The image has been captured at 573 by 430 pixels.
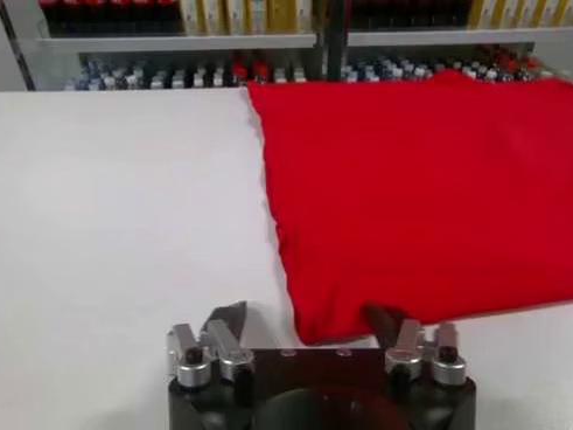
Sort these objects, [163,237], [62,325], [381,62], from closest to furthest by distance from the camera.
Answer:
[62,325], [163,237], [381,62]

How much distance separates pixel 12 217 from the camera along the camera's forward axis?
31.6cm

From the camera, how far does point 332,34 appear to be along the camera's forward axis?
3.847 ft

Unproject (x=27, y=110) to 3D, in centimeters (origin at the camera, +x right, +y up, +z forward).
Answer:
(-33.9, 13.6, 50.0)

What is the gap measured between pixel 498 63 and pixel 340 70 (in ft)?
2.157

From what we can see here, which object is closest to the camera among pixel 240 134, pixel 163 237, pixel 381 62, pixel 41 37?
pixel 163 237

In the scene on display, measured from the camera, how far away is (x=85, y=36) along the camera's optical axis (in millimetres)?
1183

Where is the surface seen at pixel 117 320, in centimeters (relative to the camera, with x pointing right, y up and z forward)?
(-10.5, -6.5, 23.6)

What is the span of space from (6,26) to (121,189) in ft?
3.552

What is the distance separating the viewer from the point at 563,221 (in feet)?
1.047

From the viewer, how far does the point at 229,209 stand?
330 mm

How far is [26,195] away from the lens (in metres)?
0.343

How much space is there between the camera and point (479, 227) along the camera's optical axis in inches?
12.15

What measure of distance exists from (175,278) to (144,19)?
1.198m

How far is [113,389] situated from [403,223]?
9.11 inches

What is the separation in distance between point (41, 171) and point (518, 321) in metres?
0.430

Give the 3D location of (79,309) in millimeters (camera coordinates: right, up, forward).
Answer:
(-132, -60, 243)

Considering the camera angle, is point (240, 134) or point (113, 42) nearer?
point (240, 134)

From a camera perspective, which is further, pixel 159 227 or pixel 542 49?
pixel 542 49

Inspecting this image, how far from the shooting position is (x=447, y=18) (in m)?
1.285

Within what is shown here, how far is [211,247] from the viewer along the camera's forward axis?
29.1 cm

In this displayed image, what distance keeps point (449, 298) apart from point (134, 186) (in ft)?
0.925

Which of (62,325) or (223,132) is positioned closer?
(62,325)
